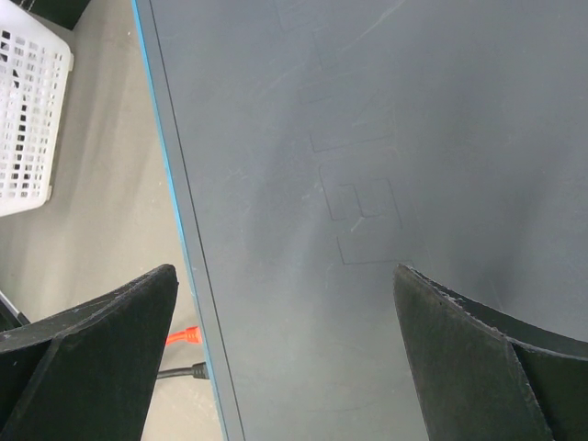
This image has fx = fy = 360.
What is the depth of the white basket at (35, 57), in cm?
38.5
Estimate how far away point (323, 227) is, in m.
0.215
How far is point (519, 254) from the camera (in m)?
0.167
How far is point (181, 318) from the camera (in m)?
0.325
